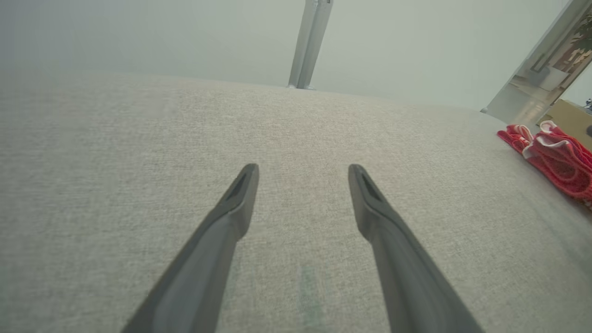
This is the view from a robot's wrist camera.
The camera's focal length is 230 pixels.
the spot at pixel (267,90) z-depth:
33.2 cm
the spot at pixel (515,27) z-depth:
78.6 cm
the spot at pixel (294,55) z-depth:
63.5 cm
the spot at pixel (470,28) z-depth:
74.4 cm
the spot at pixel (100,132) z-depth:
18.6 cm
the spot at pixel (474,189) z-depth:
25.2 cm
